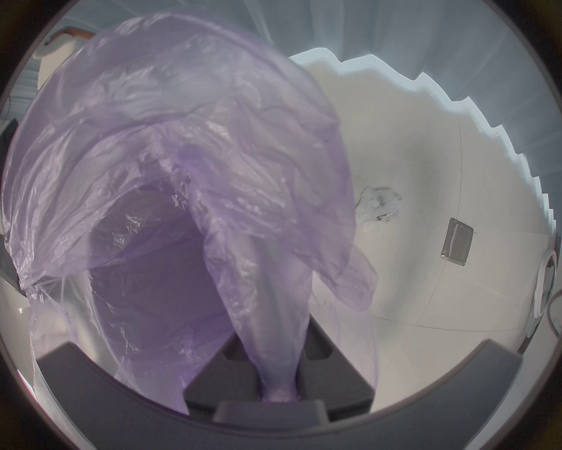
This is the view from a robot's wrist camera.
How far away from the viewer does the surface at <398, 146> sit (centimetres)? Around 31.9cm
The surface at <392, 307> is how far from the camera (centimetres)? Around 33.1cm
Estimate, in the real 3D scene, the distance from the surface at <392, 307> to the surface at <417, 236>. Give it in centimetres. Around 20.6cm
Based on this photo, what's the distance between the surface at <377, 177> and the surface at <385, 345> (centimetres)? Around 50.1cm
Report the depth value at the surface at <386, 270>. Give it in centimetres. Around 33.8cm
